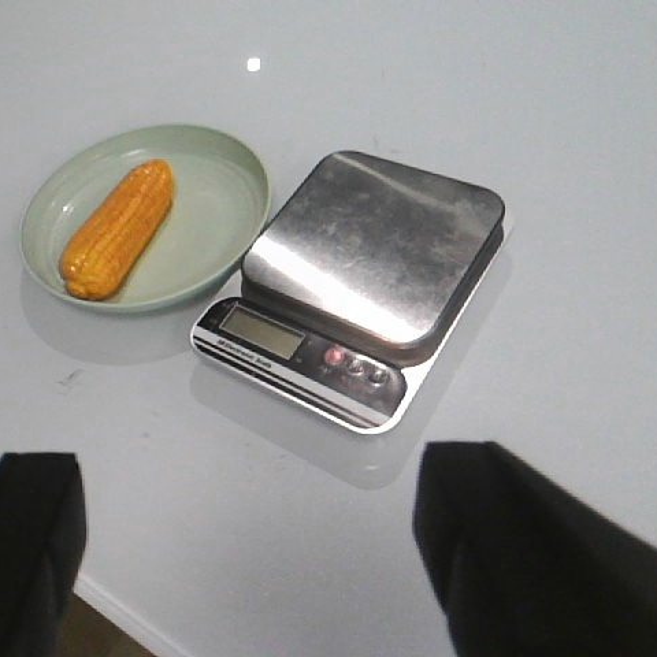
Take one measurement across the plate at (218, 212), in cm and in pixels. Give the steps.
True size ≈ 19.4 cm
Edges: (23, 260), (267, 178)
Size in pixels = √((267 − 23)² + (260 − 178)²) = 257 px
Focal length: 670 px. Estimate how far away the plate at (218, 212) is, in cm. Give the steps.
Distance from the camera = focal length × true size ÷ size in pixels = 670 × 19.4 ÷ 257 = 50.6 cm
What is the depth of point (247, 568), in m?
0.361
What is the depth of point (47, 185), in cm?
55.4
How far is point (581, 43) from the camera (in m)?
0.606
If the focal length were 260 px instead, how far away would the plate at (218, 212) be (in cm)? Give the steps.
Distance from the camera = focal length × true size ÷ size in pixels = 260 × 19.4 ÷ 257 = 19.6 cm
